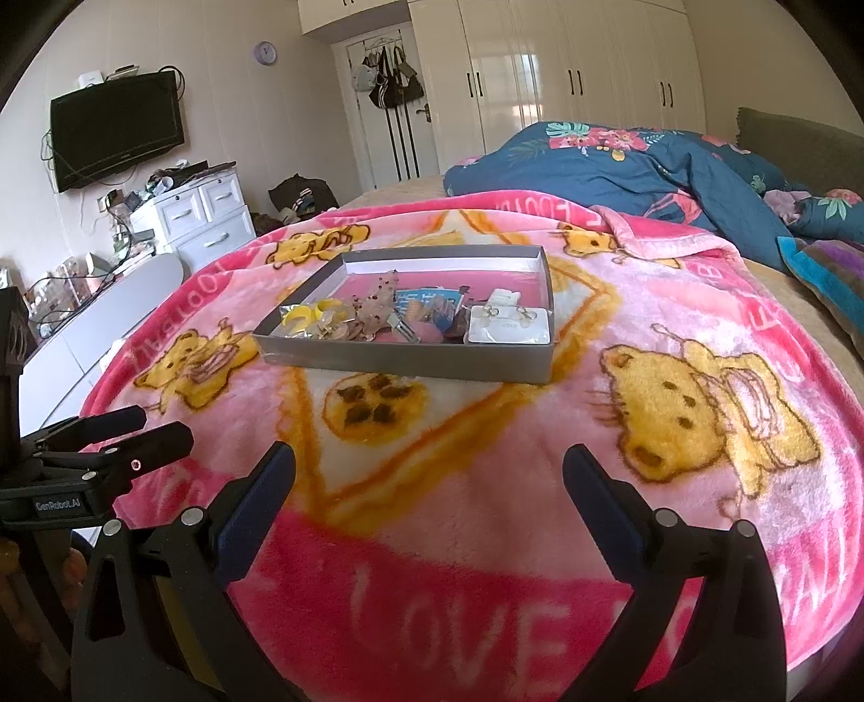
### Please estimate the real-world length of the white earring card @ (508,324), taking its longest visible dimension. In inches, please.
2.5 in.

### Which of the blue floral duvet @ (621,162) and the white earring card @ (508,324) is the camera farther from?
It's the blue floral duvet.

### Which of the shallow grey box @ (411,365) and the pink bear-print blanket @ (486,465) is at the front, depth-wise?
The pink bear-print blanket.

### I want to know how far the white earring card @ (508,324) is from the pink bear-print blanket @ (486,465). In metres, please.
Just about 0.112 m.

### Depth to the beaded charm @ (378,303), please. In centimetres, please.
Roughly 31.8 cm from the viewpoint.

